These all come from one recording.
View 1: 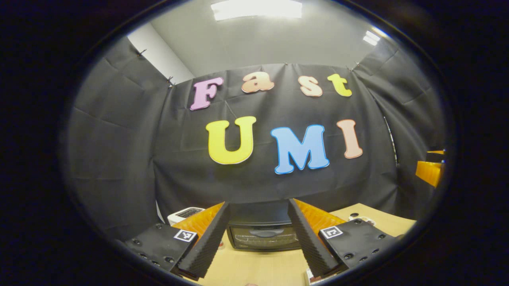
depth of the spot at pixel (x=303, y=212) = 10.4 cm.
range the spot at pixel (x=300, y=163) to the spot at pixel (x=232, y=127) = 51.7 cm.
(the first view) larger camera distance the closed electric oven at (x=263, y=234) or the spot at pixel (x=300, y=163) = The spot at pixel (x=300, y=163).
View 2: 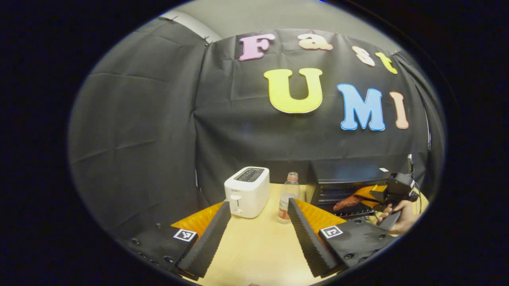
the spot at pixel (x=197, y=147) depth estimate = 81.0 cm.
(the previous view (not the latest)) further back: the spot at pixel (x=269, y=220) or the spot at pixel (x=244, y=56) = The spot at pixel (x=244, y=56).
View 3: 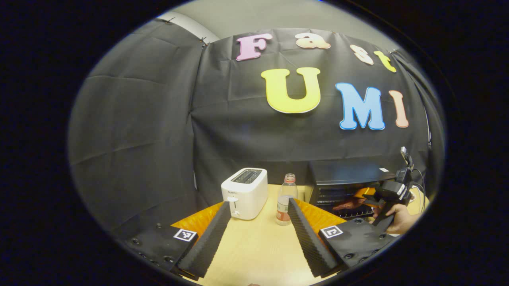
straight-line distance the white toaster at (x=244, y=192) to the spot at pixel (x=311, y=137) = 48.4 cm.
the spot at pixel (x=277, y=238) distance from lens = 30.5 cm.
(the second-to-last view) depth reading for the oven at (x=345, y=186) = 31.1 cm.
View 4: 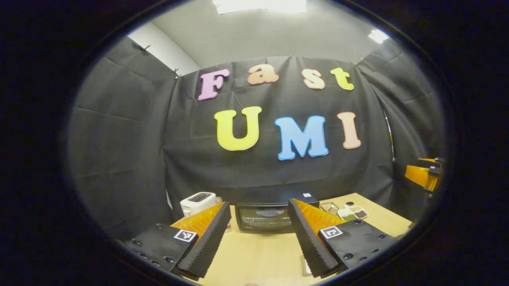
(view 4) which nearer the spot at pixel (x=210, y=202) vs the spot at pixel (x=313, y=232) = The spot at pixel (x=313, y=232).
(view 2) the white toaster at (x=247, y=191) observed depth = 40.0 cm.
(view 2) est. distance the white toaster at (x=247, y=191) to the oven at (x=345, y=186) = 33.0 cm.
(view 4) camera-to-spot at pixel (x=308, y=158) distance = 81.8 cm.
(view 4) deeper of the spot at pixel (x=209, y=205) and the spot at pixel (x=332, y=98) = The spot at pixel (x=332, y=98).
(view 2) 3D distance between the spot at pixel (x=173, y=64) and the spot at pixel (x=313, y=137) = 103.2 cm.
